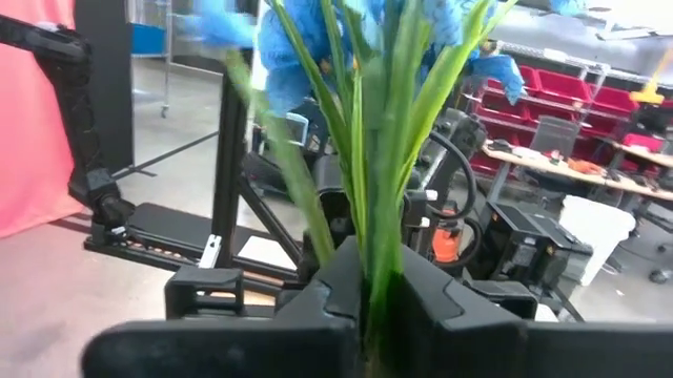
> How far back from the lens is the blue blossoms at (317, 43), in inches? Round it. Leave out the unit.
4
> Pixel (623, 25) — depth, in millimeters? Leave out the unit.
3769
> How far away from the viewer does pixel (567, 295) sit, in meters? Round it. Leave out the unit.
2.43
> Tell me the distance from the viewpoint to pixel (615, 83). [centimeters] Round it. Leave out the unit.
382
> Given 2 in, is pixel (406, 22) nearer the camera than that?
nope
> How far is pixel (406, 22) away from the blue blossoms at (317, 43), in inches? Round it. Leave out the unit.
1
